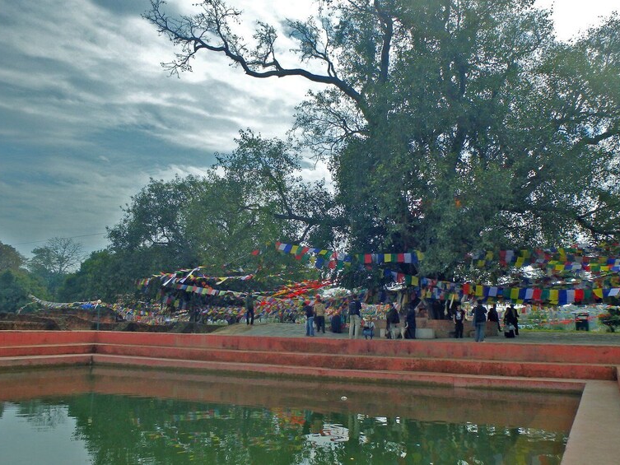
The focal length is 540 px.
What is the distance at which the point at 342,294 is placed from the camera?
76.5ft

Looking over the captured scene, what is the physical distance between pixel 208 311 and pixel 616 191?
2057cm

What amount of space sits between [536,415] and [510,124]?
1036cm

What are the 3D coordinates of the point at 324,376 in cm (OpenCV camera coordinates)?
(37, 358, 1335)

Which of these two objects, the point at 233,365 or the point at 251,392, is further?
the point at 233,365

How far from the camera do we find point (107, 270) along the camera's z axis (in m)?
36.8

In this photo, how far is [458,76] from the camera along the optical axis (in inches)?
700

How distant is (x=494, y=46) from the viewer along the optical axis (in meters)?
17.4

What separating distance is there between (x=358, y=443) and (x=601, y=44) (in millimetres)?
16278

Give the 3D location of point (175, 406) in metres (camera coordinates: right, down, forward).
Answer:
(-2.54, 3.30, 10.17)

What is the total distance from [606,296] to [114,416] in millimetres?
14601

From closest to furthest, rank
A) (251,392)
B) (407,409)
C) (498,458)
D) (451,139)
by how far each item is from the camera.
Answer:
(498,458) < (407,409) < (251,392) < (451,139)

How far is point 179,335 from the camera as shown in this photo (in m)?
16.5

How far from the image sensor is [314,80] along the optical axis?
21.5m

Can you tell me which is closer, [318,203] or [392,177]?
[392,177]

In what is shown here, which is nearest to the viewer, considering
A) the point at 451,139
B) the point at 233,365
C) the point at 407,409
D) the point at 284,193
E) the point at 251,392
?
the point at 407,409

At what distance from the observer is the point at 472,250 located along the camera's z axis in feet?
54.3

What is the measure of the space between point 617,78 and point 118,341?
58.6 feet

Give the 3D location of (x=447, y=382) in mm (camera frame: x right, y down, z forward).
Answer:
(3054, 3328, 11916)

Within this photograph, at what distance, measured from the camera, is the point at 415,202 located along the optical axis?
17734 millimetres

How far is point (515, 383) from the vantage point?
1144cm

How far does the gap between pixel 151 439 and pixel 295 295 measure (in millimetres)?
15686

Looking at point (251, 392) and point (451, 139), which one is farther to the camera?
point (451, 139)
